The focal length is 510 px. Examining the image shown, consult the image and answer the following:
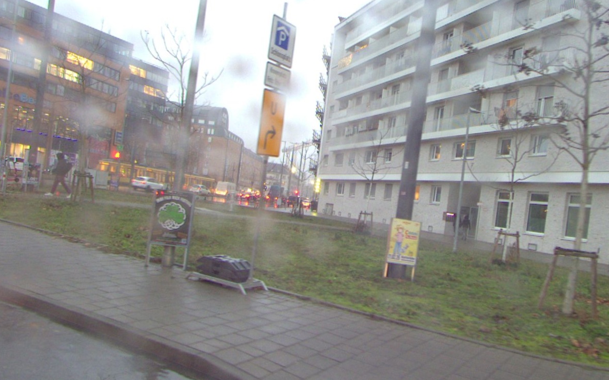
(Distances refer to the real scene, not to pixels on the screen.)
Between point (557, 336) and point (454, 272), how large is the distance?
562 cm

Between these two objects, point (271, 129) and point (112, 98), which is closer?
point (271, 129)

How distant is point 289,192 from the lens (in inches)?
293

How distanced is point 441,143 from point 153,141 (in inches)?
934

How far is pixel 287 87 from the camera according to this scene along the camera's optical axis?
7.52m

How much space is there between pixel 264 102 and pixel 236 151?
777mm

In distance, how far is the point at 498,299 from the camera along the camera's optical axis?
9265 millimetres

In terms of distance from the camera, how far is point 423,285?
9.97m

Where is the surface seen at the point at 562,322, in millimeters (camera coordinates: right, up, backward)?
(3835, -1902, -7216)

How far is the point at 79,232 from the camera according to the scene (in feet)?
36.5

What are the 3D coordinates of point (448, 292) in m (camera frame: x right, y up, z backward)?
(2.77, -1.88, -9.47)

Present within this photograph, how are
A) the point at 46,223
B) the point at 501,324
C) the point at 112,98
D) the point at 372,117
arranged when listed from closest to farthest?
the point at 501,324
the point at 46,223
the point at 112,98
the point at 372,117

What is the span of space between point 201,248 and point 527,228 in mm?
23452

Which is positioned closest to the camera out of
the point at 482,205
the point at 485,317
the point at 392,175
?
the point at 485,317

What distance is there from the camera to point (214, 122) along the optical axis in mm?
7295

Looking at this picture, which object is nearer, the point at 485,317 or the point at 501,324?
the point at 501,324

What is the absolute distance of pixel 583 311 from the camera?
8609 mm

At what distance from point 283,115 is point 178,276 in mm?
2940

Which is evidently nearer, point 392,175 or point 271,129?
point 271,129

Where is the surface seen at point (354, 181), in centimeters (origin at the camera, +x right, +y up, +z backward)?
(522, 86, -5165)

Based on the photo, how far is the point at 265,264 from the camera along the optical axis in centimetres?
1031

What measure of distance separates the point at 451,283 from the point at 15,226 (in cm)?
939

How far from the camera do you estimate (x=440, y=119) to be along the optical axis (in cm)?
3823
